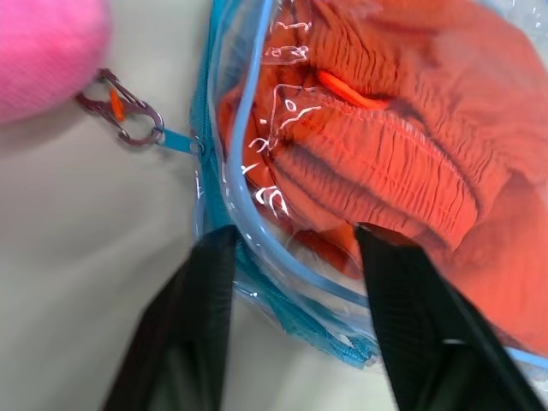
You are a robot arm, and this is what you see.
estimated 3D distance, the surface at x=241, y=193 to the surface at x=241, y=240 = 14 mm
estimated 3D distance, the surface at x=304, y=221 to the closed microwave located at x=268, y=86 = not in view
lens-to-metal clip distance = 136 mm
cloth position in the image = x=410, y=154
